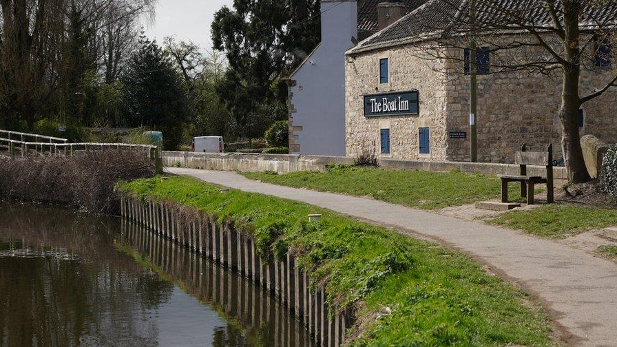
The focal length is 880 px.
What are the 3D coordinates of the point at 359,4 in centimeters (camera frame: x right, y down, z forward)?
(289, -965, 5034)

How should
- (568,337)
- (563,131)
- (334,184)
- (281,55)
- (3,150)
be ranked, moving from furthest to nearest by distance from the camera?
(281,55)
(3,150)
(334,184)
(563,131)
(568,337)

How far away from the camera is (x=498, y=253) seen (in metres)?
12.3

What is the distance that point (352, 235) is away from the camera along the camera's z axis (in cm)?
1193

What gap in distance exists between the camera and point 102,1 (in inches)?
2050

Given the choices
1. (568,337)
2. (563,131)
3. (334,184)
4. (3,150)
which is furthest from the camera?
(3,150)

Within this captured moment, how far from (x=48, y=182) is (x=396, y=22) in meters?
14.8

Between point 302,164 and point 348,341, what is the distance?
887 inches

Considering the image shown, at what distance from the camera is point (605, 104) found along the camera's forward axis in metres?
30.0

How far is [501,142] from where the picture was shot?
101 ft

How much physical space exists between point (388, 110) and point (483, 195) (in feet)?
52.7

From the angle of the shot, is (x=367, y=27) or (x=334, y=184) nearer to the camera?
(x=334, y=184)

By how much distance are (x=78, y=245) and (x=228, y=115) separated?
46.7 meters

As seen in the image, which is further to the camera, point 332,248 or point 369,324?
point 332,248

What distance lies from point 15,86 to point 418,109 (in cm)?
2010

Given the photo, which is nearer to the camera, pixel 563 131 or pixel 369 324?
pixel 369 324

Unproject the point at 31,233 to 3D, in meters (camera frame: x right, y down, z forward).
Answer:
(-7.74, 1.66, 24.52)

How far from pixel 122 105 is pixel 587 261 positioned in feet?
154

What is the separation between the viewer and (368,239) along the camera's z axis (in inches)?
462

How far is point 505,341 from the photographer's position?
7206mm

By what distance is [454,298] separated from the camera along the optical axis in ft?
27.3

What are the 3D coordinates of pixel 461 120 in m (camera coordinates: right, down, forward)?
(5.36, -1.87, 30.98)

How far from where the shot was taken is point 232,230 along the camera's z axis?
54.7ft
